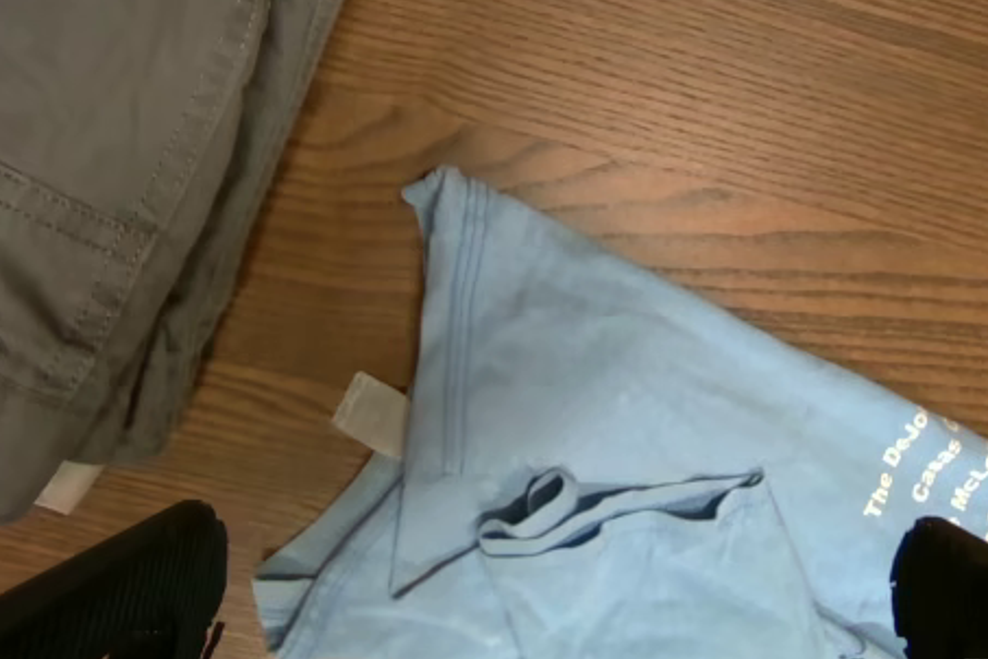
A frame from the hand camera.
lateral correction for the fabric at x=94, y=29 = left
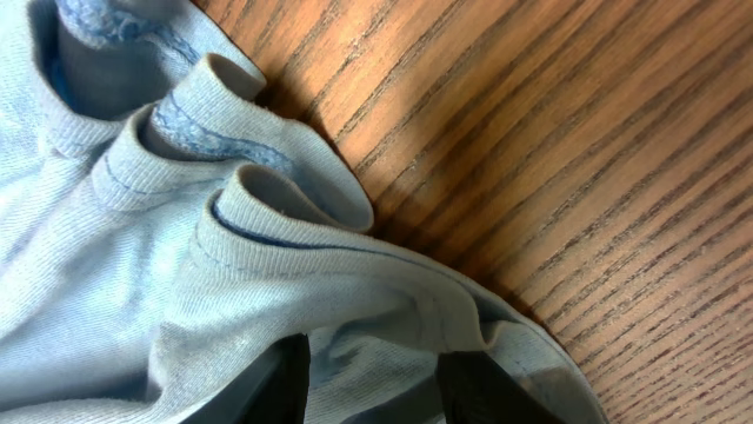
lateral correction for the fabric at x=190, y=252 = left
